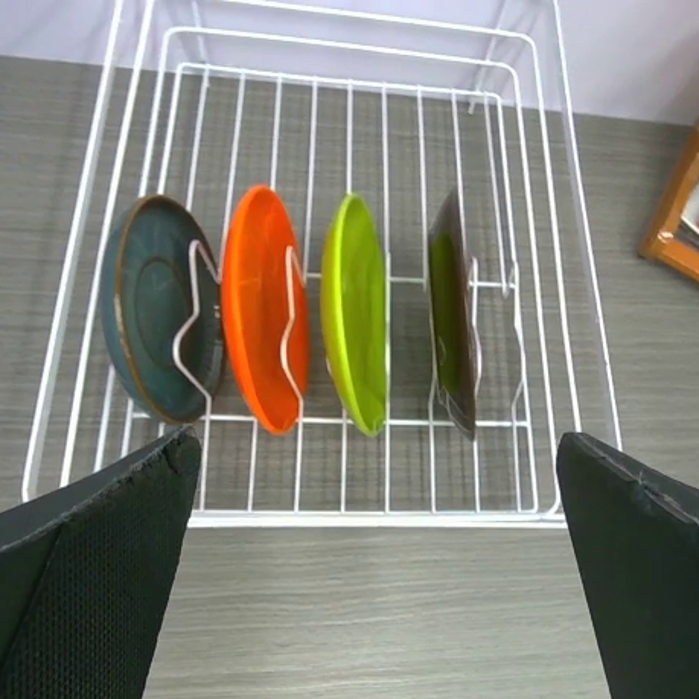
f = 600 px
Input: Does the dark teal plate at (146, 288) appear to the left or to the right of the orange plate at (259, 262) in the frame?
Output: left
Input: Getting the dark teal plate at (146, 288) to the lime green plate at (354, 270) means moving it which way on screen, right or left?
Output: right
